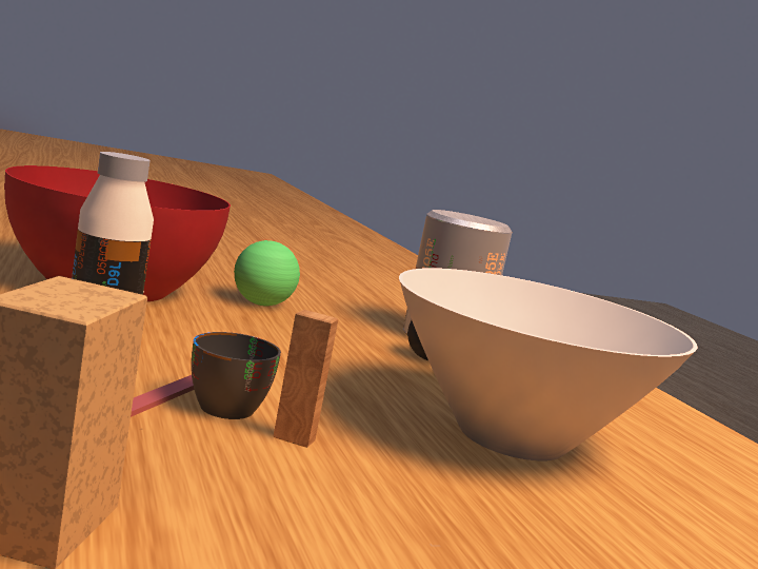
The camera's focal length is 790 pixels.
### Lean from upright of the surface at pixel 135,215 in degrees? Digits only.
21

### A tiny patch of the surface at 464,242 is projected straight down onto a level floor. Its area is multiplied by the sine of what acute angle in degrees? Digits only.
0

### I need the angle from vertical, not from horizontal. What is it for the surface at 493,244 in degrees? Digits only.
0

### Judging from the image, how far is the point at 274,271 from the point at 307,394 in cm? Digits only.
26.4

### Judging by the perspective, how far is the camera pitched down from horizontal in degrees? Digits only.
11

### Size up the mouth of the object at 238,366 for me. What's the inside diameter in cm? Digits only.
4.6

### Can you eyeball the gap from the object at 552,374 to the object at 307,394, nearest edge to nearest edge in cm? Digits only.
4.9

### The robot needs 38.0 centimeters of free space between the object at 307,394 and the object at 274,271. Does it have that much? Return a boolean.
False

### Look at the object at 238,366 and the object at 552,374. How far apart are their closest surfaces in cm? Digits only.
7.8

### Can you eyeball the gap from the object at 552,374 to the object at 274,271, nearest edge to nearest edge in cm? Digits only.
17.5

